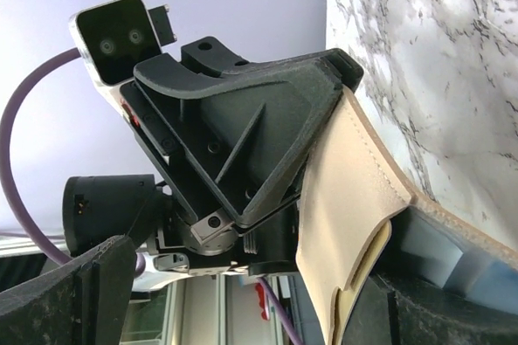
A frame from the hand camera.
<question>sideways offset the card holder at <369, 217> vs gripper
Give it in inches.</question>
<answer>right: 1.6 in</answer>
